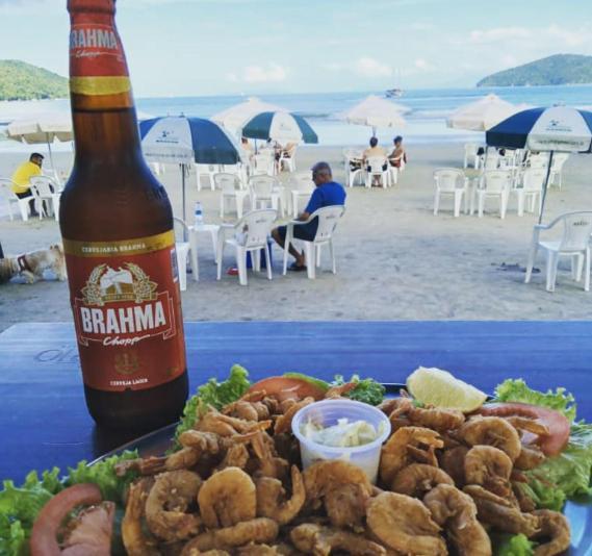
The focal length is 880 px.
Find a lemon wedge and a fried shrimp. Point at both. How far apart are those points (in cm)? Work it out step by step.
Lemon wedge: pixel (443, 390), depth ≈ 58.0 cm
Fried shrimp: pixel (502, 512), depth ≈ 46.7 cm
Difference in the image plane ≈ 5.2 cm
Depth difference = 58.0 - 46.7 = 11.3 cm
Straight-line distance = √(difference in the image plane² + depth difference²) = √(5.2² + 11.3²) = 12.4 cm
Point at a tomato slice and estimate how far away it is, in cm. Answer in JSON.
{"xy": [542, 417], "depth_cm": 56.0}
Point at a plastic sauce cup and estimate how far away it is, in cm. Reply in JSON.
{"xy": [329, 420], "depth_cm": 52.1}
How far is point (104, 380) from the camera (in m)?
0.552
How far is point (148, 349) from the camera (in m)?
0.548
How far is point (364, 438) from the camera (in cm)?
49.2
